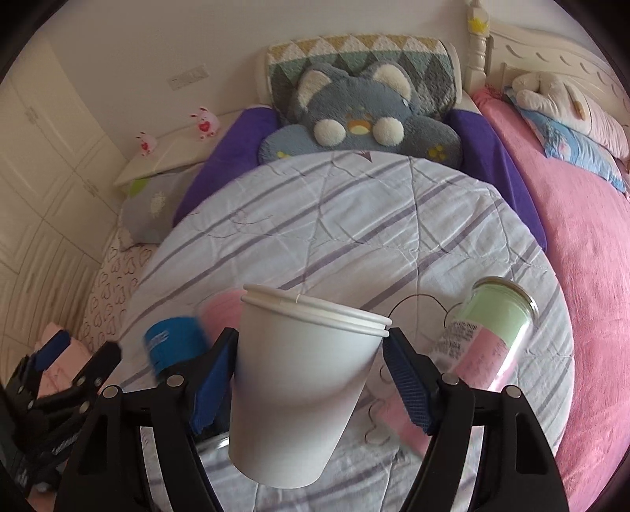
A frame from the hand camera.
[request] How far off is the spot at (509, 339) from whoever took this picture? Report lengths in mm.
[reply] It's roughly 112 mm from the lens.
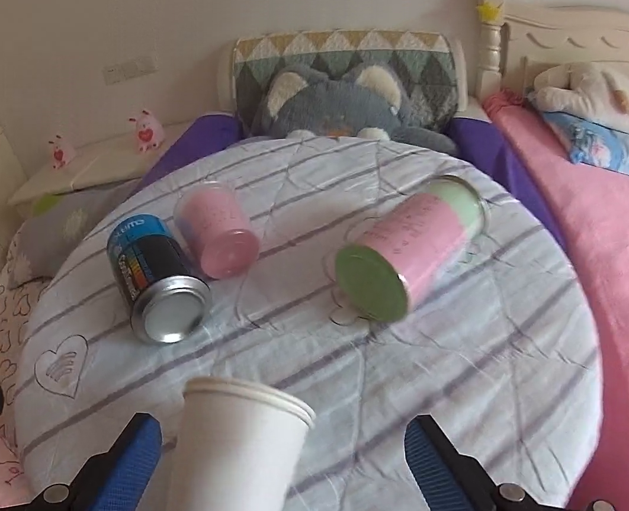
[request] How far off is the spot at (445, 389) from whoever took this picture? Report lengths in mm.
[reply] It's roughly 218 mm from the lens.
